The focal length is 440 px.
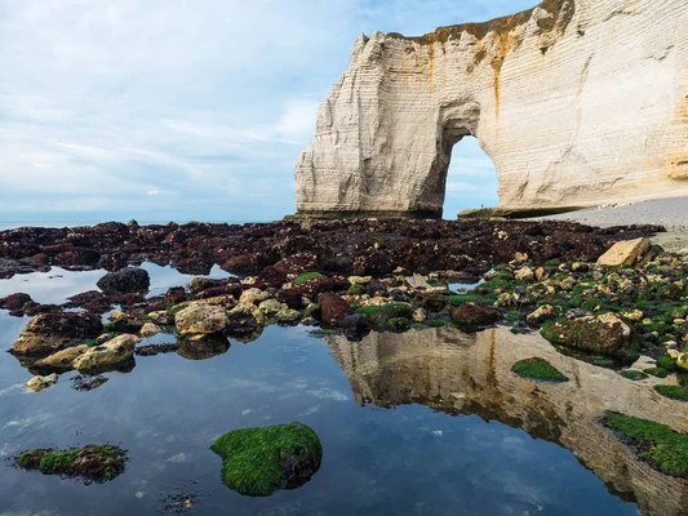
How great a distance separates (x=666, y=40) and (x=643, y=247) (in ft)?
61.7

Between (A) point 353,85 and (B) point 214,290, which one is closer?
(B) point 214,290

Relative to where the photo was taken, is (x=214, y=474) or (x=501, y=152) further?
(x=501, y=152)

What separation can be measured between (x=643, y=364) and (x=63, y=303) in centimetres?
1034

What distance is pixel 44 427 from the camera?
404 centimetres

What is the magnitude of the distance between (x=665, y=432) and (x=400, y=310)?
4240 mm

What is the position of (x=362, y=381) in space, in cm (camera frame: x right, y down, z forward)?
(21, 140, 502)

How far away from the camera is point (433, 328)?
23.0 feet

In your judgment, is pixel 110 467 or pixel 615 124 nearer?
pixel 110 467

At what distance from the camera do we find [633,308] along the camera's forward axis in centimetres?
705

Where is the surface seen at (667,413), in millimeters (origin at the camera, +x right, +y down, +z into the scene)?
(2982, 1431, 4069)

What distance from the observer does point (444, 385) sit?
192 inches

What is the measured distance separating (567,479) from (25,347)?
6.78 meters

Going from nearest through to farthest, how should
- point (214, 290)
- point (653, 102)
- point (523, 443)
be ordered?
point (523, 443), point (214, 290), point (653, 102)

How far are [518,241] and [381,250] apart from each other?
14.5ft

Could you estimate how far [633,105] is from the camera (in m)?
24.8

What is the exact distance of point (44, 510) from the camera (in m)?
2.96

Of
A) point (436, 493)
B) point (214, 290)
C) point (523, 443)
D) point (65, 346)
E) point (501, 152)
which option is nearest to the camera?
point (436, 493)

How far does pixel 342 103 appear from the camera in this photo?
36.7 meters

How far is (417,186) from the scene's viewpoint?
124 feet

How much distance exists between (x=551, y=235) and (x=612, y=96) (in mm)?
16560

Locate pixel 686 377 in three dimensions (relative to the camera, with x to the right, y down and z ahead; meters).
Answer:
(3.70, 1.29, 4.78)

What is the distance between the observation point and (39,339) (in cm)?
633
